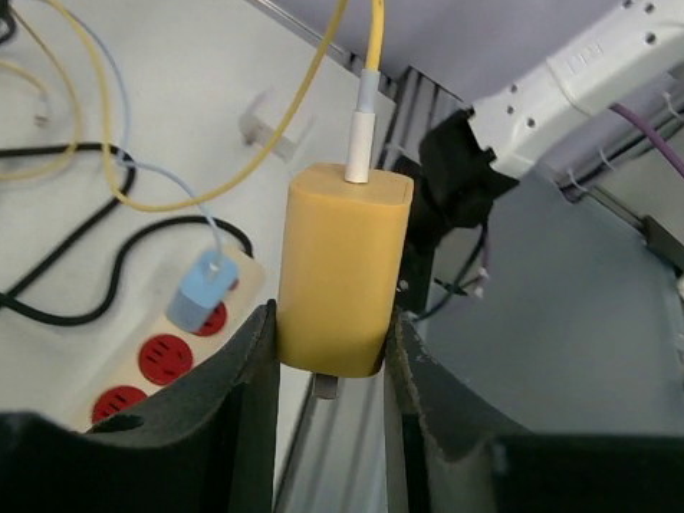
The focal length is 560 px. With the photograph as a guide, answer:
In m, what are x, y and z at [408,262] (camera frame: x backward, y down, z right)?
(-0.566, 0.006, 0.068)

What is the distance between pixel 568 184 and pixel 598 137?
8.0cm

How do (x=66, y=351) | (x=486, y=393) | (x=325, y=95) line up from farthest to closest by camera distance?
(x=325, y=95) → (x=486, y=393) → (x=66, y=351)

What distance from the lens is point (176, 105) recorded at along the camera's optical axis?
53.5cm

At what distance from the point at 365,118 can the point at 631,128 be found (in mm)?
754

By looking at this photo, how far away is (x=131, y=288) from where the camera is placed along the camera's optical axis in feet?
1.391

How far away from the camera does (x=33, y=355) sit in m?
0.368

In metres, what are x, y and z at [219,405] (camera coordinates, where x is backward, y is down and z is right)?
(-0.083, 0.022, -0.018)

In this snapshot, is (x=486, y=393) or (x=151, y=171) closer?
(x=151, y=171)

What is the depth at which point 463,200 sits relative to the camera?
0.495 m

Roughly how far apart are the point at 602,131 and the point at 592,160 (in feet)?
0.140

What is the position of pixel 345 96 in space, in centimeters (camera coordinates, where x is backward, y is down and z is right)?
(-67.7, -19.2, 0.5)

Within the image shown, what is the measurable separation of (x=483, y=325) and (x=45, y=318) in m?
0.417

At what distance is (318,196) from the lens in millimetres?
120

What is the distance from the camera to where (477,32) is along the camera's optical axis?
0.720m

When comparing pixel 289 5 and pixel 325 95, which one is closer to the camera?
pixel 325 95

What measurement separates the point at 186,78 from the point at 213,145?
8.3cm

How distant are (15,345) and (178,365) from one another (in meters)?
0.103

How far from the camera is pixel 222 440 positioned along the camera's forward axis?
2.85 inches

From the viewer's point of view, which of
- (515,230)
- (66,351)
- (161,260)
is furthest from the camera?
(515,230)

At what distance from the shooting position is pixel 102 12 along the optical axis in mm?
546

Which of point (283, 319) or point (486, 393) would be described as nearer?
point (283, 319)

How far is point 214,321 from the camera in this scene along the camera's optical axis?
0.411 meters
